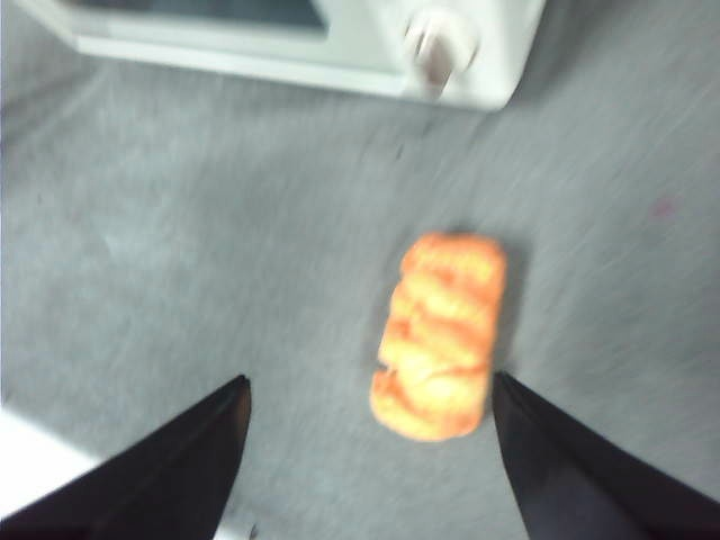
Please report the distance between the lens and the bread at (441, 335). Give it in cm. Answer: 24.7 cm
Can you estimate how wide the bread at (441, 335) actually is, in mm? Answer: 56 mm
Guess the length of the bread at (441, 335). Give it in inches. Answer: 4.3 in
